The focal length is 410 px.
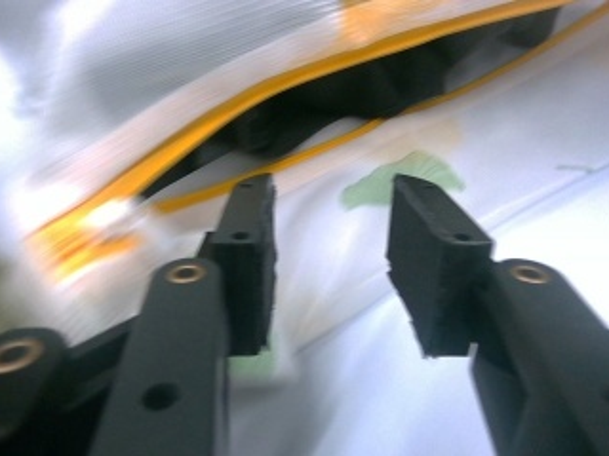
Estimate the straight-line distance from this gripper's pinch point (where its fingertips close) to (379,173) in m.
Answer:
0.101

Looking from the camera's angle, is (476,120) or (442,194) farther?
(476,120)

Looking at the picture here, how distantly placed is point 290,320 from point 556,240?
120 mm

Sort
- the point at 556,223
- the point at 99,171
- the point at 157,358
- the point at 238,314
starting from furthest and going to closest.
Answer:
the point at 556,223
the point at 99,171
the point at 238,314
the point at 157,358

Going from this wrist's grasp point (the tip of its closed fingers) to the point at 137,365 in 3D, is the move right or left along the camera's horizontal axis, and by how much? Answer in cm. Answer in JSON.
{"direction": "left", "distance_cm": 2.8}

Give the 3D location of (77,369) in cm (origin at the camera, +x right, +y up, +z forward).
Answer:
(-3.5, -2.2, 6.4)

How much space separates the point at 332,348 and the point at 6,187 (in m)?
0.179

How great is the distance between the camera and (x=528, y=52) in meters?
0.247

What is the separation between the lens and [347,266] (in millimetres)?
172

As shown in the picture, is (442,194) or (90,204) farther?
(90,204)

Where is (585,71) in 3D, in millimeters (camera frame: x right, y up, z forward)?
(165, 92, 240)

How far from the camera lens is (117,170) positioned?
0.455 ft

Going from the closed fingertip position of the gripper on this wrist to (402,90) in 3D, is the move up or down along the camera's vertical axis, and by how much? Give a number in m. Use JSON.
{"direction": "up", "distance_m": 0.067}

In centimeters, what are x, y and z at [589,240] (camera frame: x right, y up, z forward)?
(12.2, -0.5, 17.6)

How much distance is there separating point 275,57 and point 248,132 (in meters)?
0.068

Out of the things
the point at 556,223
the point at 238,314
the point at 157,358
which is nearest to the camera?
the point at 157,358

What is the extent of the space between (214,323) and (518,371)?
4.8 centimetres

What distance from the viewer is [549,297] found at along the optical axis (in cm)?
7.0

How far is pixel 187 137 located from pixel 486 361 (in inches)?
4.50

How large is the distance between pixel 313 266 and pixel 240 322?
8.8cm

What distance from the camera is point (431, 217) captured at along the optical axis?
0.091 metres

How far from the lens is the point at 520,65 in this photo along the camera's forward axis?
24.3 centimetres

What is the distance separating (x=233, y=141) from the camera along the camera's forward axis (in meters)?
0.209

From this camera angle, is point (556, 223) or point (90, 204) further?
point (556, 223)

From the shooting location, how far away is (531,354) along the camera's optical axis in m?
0.060

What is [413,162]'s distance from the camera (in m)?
0.205

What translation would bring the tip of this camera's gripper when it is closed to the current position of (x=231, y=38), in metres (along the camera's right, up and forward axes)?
(-0.029, 0.058, 0.028)
